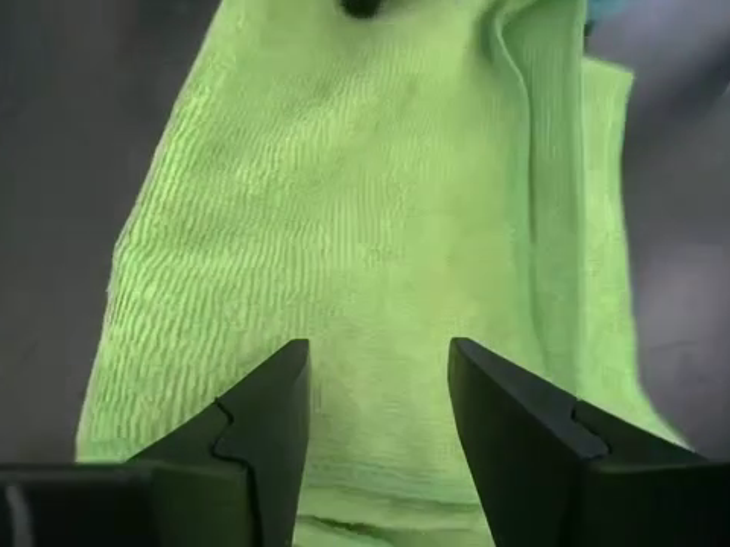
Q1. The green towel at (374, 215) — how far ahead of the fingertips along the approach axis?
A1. 6.0cm.

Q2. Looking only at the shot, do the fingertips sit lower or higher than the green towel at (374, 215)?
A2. The fingertips are lower in the shot.

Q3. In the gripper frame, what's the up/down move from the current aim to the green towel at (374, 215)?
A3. Shift 2.0cm up to line up.

